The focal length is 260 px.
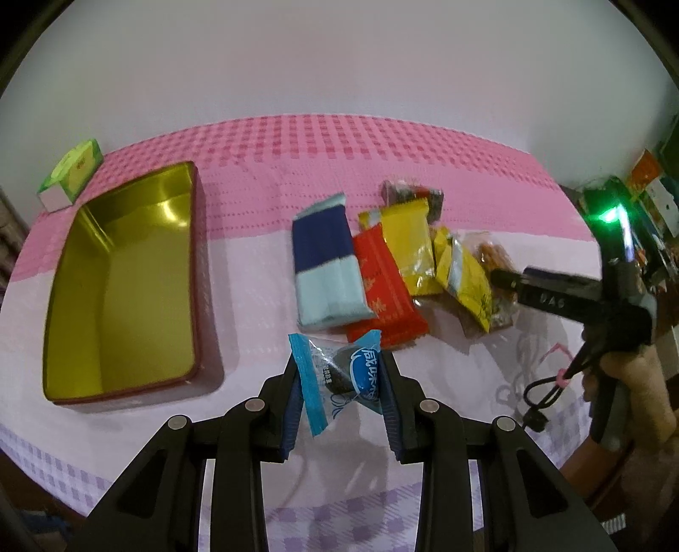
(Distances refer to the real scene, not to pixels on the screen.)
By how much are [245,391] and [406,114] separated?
1.717 ft

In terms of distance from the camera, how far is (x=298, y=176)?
29.6cm

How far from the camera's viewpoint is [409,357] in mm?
201

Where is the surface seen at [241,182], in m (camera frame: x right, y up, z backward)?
(-0.120, 0.128, -0.284)

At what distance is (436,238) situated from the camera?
0.754ft

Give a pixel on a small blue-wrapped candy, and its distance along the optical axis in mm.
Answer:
(340, 378), 104 mm

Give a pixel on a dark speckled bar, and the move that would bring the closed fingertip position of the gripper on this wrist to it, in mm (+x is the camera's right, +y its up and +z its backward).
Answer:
[408,193], offset (69, 129, -115)

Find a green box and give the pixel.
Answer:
(74, 170)

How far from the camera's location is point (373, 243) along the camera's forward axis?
0.729ft

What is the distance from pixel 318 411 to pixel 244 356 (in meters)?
0.111

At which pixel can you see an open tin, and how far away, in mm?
(127, 289), 198 mm

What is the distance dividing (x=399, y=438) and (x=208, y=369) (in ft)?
0.425

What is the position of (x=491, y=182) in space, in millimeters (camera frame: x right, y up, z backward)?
(251, 173, -357)

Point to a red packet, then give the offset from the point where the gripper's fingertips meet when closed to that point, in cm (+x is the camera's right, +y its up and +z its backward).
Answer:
[382,293], offset (3.3, 3.0, -6.9)

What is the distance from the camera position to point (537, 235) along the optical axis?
1.014 feet

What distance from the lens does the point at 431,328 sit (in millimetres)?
216

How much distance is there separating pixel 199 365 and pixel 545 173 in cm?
75.1

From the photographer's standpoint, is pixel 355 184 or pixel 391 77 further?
pixel 391 77

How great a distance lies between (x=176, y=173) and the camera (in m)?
0.230

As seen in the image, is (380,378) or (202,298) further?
(202,298)

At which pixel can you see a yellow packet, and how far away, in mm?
(412, 251), 222 mm

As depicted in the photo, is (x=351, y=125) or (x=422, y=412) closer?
(x=422, y=412)

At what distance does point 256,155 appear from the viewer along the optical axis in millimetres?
316
